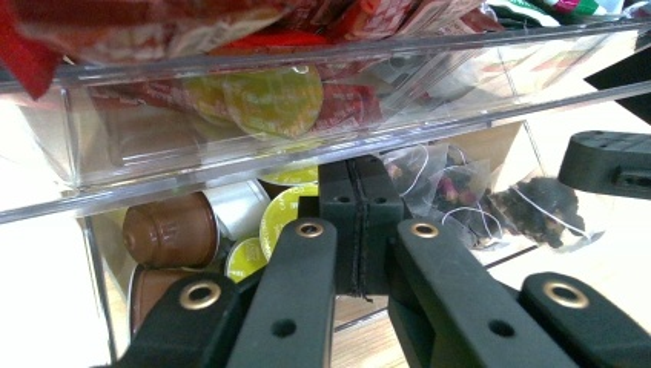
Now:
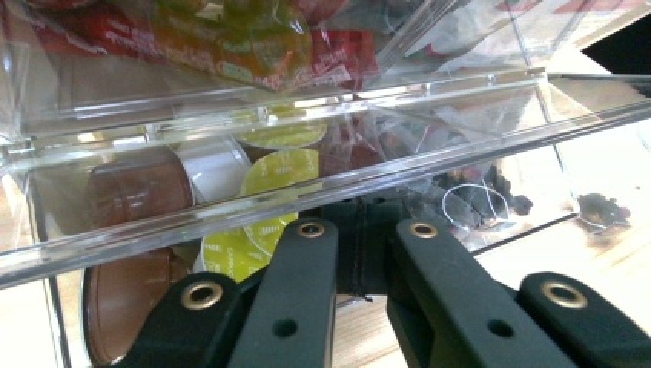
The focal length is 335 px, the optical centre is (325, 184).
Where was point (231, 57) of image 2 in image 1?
[253, 109]
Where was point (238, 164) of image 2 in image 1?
[259, 201]
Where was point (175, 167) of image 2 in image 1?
[203, 205]
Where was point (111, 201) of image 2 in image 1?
[147, 235]
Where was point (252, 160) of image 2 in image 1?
[271, 197]
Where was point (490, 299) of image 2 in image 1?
on the gripper
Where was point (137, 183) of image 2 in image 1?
[170, 219]
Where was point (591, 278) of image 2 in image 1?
hidden
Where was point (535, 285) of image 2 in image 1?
on the gripper
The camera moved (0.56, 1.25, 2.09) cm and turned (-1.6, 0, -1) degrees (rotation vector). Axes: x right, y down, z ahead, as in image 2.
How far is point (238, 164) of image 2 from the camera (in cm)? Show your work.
Same point in image 1: (259, 201)
Lens distortion: small
Corrected for the turn = (259, 201) rotated by (1.6, 0, 1) degrees = (259, 190)
Parallax in y = 190 - 164 = 26 px
Pixels from centre = 190 - 184 = 6 px
Depth = (focal length * move down - pixels from centre * move ahead) / parallax = (335 * 1.25 - 6 * 2.09) / 26 = (418.75 - 12.54) / 26 = 406.21 / 26 = 15.6 cm
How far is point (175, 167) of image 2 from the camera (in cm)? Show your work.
Same point in image 1: (203, 205)
Lens distortion: small
Corrected for the turn = (203, 205) rotated by (1.6, 0, 1) degrees = (203, 193)
Parallax in x = 203 - 175 = 28 px
Pixels from centre = 203 - 325 = -122 px
Depth = (focal length * move right - pixels from centre * move ahead) / parallax = (335 * 0.56 - (-122) * 2.09) / 28 = (187.6 - (-254.98)) / 28 = 442.58 / 28 = 15.8 cm
